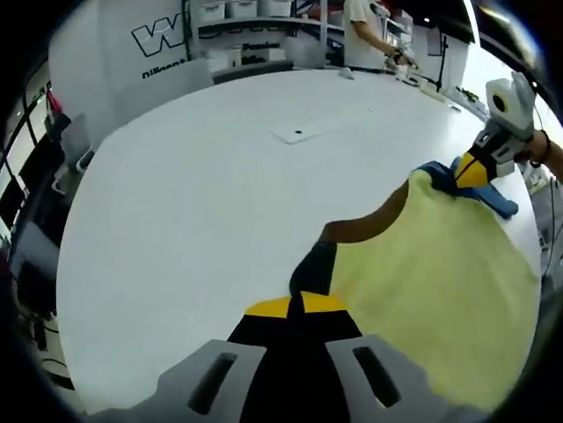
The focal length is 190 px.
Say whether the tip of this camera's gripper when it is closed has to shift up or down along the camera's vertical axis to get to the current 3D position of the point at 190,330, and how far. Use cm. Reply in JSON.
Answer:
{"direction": "down", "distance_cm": 3.7}

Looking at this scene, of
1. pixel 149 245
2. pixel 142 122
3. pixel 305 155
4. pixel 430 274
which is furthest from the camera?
pixel 142 122

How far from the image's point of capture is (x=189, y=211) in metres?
0.18

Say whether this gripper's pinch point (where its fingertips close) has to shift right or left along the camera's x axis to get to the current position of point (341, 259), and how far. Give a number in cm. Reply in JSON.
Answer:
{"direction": "right", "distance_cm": 4.3}

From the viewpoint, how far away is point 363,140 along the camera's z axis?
257 mm

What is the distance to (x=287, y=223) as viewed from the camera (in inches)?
6.46

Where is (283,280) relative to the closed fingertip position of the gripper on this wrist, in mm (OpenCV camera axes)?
(1, 0, 7)

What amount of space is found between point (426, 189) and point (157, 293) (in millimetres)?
287

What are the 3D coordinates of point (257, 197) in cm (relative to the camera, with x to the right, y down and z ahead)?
(-2.8, -1.4, 18.4)

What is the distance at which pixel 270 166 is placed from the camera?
0.707 feet

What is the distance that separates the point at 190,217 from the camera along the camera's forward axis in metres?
0.17

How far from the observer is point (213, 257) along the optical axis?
14.3 cm

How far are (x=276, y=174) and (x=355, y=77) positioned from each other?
88.3cm

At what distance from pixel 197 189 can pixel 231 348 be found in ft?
0.59

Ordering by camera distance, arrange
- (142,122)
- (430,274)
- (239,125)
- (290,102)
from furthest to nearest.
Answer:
1. (142,122)
2. (290,102)
3. (239,125)
4. (430,274)

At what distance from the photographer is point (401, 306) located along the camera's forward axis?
0.10 metres

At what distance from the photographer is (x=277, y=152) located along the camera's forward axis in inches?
9.26

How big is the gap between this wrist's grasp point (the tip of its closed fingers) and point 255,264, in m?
0.03

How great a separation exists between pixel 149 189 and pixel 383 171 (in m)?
0.31

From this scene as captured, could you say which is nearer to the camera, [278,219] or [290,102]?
[278,219]

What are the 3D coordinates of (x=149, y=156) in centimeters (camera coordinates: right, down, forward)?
(-24.6, -9.9, 26.0)

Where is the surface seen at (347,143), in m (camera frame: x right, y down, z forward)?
(0.091, -0.100, 0.250)

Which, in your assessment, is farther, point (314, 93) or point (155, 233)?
point (314, 93)

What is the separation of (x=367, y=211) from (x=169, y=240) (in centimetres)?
19.5

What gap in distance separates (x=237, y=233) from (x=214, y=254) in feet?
0.09

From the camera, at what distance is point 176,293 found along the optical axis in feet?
0.40

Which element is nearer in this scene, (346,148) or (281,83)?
(346,148)
